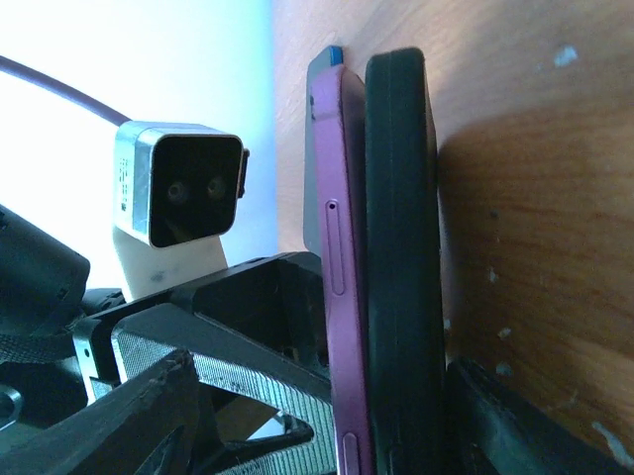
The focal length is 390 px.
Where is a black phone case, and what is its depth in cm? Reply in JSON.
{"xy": [406, 345], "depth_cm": 7.6}
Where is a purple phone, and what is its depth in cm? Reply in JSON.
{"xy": [338, 91], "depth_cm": 8.6}
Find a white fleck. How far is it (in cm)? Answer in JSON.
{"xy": [567, 54], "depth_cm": 8.6}
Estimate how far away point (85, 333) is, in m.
0.130
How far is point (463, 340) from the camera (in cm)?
13.1
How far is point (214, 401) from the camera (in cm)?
14.5
